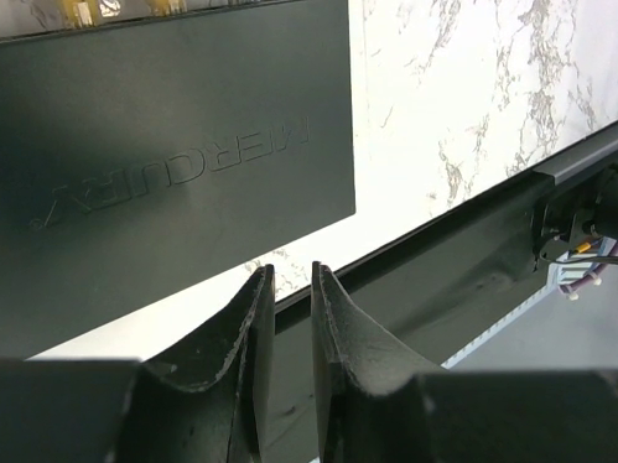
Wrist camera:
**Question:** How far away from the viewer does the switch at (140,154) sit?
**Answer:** 16.2 centimeters

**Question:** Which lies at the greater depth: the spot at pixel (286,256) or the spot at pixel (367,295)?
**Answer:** the spot at pixel (367,295)

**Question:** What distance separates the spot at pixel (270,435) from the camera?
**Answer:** 29.0 centimeters

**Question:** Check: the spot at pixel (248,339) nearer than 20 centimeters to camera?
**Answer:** yes

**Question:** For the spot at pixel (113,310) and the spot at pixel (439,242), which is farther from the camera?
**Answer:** the spot at pixel (439,242)

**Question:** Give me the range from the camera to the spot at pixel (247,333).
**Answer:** 9.9 centimeters

